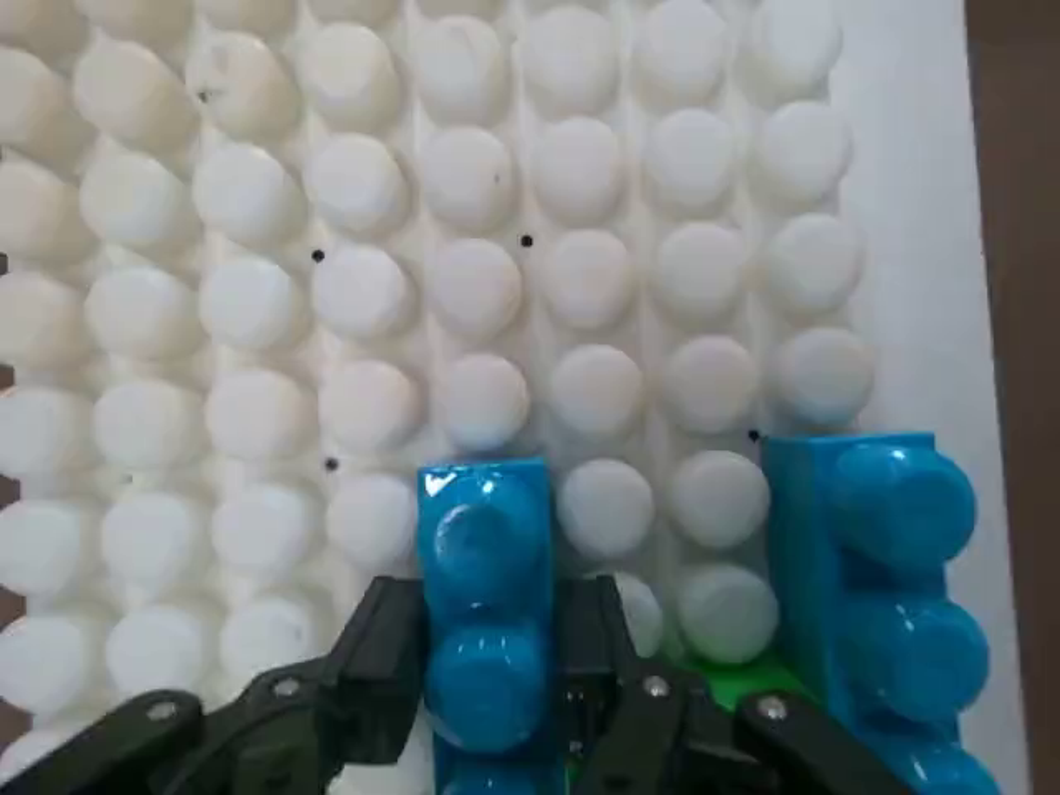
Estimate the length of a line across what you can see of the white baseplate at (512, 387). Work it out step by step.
Actual size ~ 25.3 cm
Endpoints: (17, 387), (888, 387)
Size in pixels = 888 - 17 = 871 px
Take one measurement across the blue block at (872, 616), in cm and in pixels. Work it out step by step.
Actual size ~ 4.4 cm
Endpoints: (781, 623), (963, 610)
Size in pixels = sqrt((963 - 781)**2 + (623 - 610)**2) = 182 px
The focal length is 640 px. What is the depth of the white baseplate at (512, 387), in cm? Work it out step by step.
Depth = focal length * actual size / size in pixels = 640 * 25.3 / 871 = 18.6 cm
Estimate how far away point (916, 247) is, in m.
0.20
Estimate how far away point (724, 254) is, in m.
0.17
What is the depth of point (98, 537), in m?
0.18
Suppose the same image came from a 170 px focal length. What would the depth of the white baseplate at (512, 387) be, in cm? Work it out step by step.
Depth = focal length * actual size / size in pixels = 170 * 25.3 / 871 = 4.9 cm
